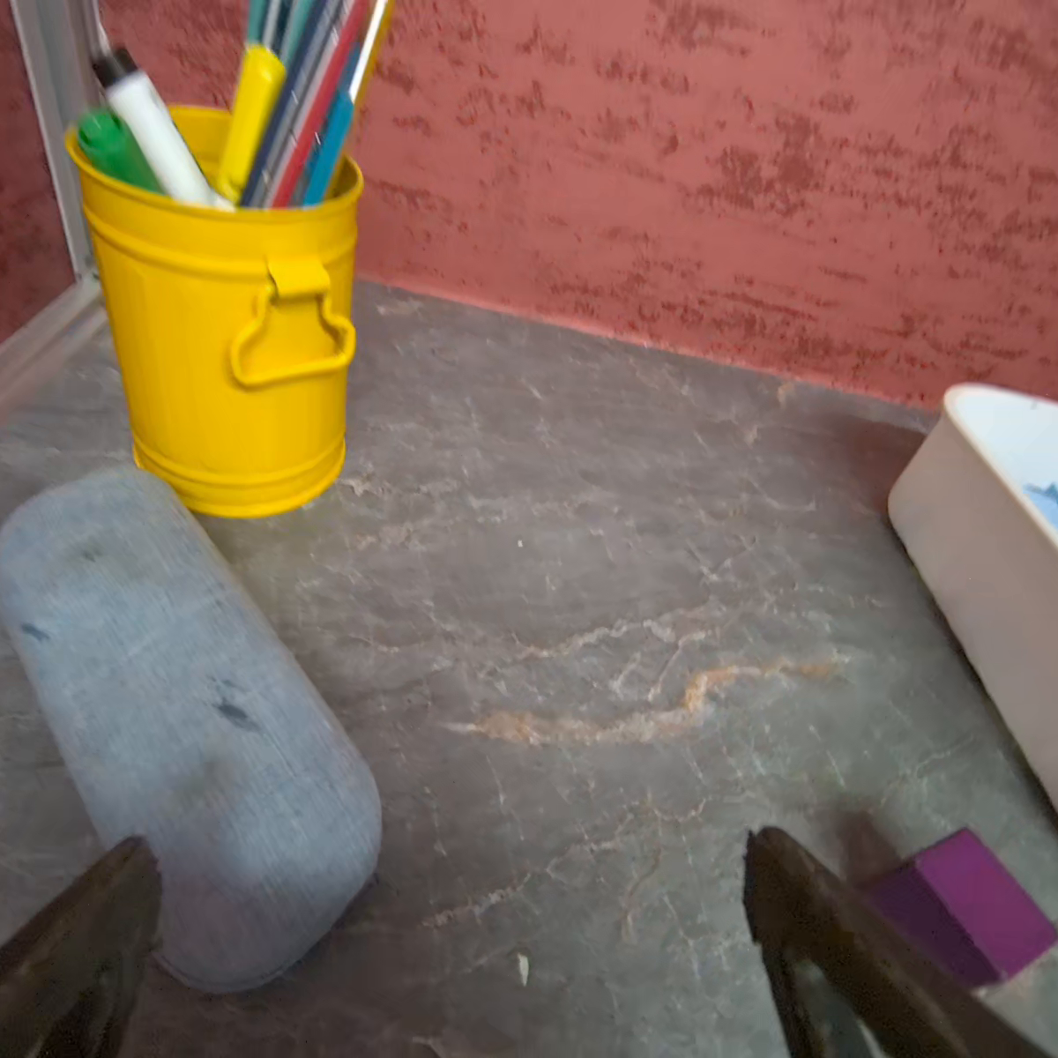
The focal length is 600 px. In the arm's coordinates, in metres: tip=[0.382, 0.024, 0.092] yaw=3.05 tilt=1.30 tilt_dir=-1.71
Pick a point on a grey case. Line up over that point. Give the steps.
Grey case: pixel (181, 696)
Where the gripper would land: (393, 992)
Offset right in the picture ≈ -0.064 m
Offset up in the picture ≈ 0.051 m
Picture right, in the arm's axes = (cos(yaw), sin(yaw)) = (cos(3.05), sin(3.05)) = (-0.996, 0.091)
Picture up, in the arm's axes = (-sin(yaw), cos(yaw)) = (-0.091, -0.996)
Move = offset right · picture right + offset up · picture up = -0.064 · (-0.996, 0.091) + 0.051 · (-0.091, -0.996) = (0.059, -0.057) m
Target = tip + move = (0.382, 0.024) + (0.059, -0.057) = (0.441, -0.033) m
Length of the move = √(0.059² + (-0.057)²) = 0.082 m
Lined up before moving (within 0.02 m)? 0.082 ≥ 0.02, so no
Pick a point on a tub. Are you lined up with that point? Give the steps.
Tub: pixel (1041, 659)
Where the gripper would land: (393, 992)
Offset right in the picture ≈ 0.236 m
Offset up in the picture ≈ 0.098 m
Picture right, in the arm's axes = (cos(yaw), sin(yaw)) = (cos(3.05), sin(3.05)) = (-0.996, 0.091)
Picture up, in the arm's axes = (-sin(yaw), cos(yaw)) = (-0.091, -0.996)
Move = offset right · picture right + offset up · picture up = 0.236 · (-0.996, 0.091) + 0.098 · (-0.091, -0.996) = (-0.244, -0.076) m
Target = tip + move = (0.382, 0.024) + (-0.244, -0.076) = (0.138, -0.052) m
Length of the move = √((-0.244)² + (-0.076)²) = 0.256 m
Lined up (within 0.02 m)? 0.256 ≥ 0.02, so no
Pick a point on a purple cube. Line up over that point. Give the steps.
Purple cube: pixel (969, 903)
Where the gripper would land: (393, 992)
Offset right in the picture ≈ 0.154 m
Offset up in the picture ≈ 0.018 m
Picture right, in the arm's axes = (cos(yaw), sin(yaw)) = (cos(3.05), sin(3.05)) = (-0.996, 0.091)
Picture up, in the arm's axes = (-sin(yaw), cos(yaw)) = (-0.091, -0.996)
Move = offset right · picture right + offset up · picture up = 0.154 · (-0.996, 0.091) + 0.018 · (-0.091, -0.996) = (-0.155, -0.004) m
Target = tip + move = (0.382, 0.024) + (-0.155, -0.004) = (0.227, 0.020) m
Length of the move = √((-0.155)² + (-0.004)²) = 0.155 m
Lined up before moving (within 0.02 m)? 0.155 ≥ 0.02, so no
